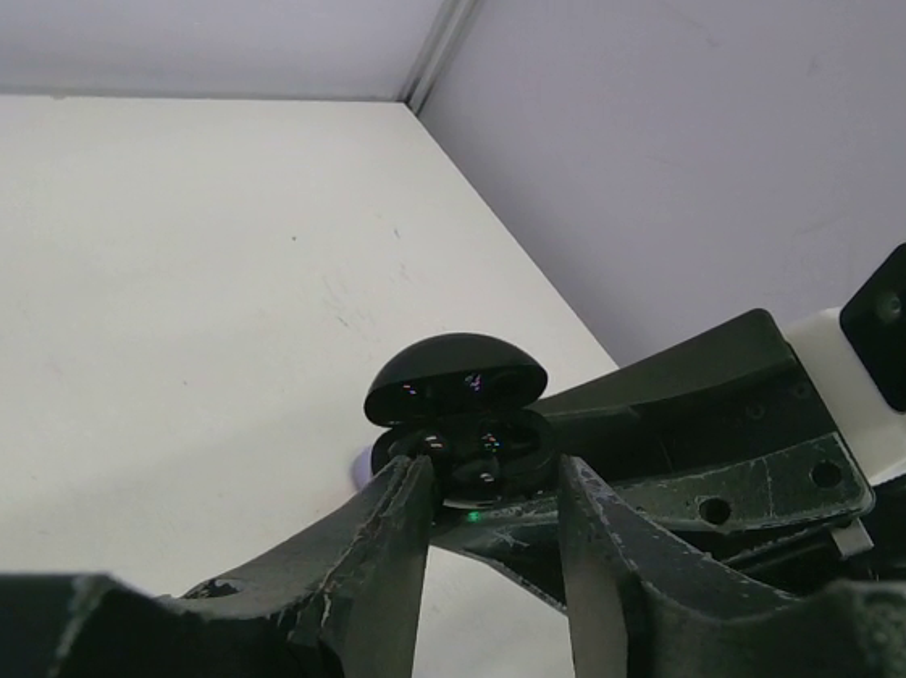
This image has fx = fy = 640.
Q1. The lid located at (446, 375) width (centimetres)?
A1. 2.0

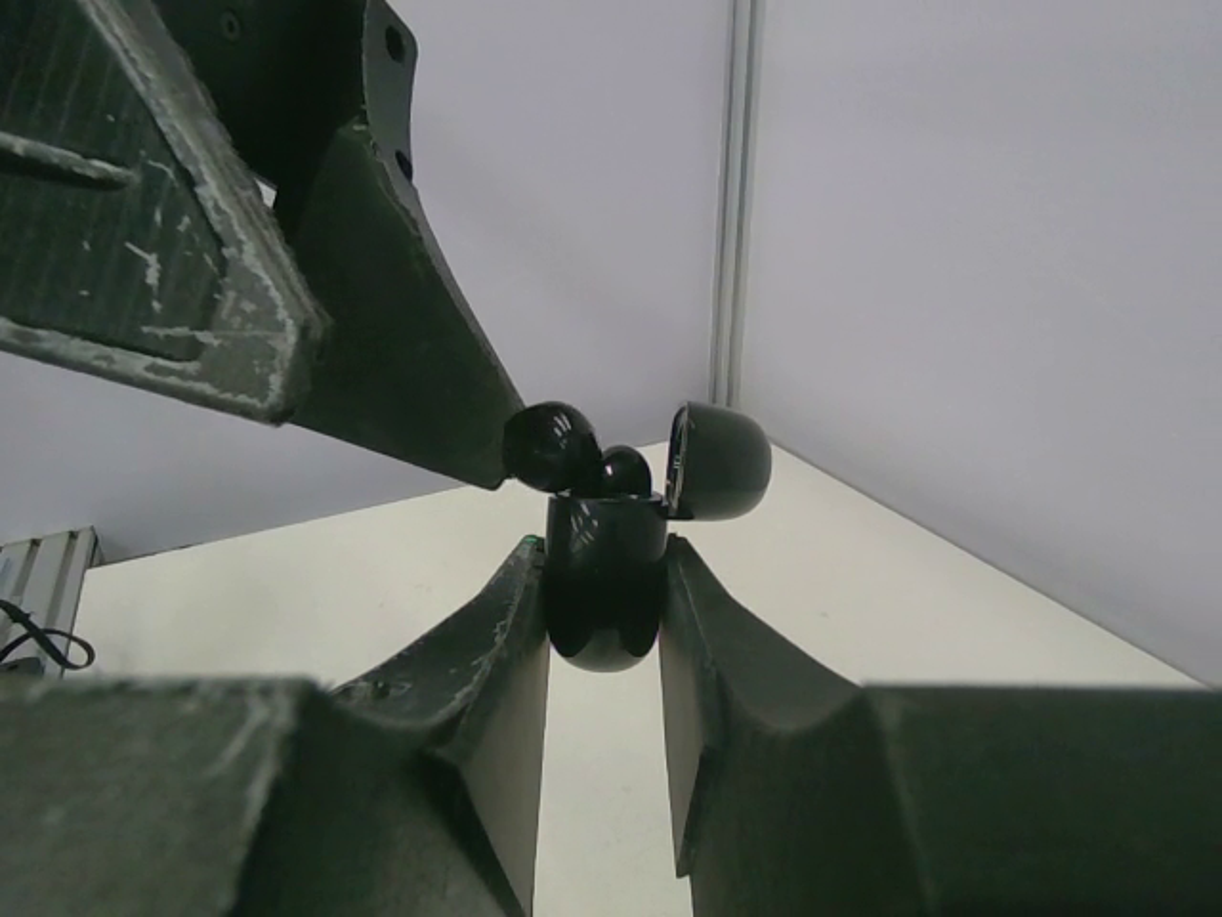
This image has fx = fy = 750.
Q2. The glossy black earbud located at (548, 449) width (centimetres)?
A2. 1.7

